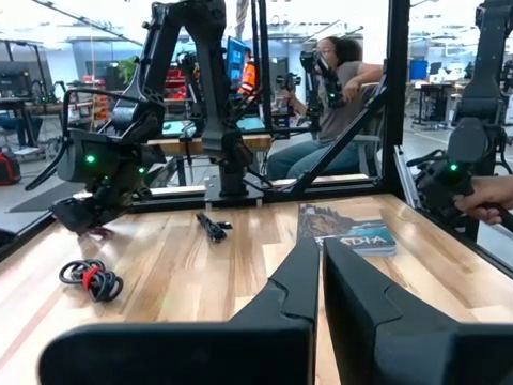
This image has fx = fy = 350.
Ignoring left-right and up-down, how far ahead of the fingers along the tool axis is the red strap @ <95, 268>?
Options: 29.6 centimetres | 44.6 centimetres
29.6 centimetres
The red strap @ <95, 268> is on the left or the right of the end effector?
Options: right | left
left
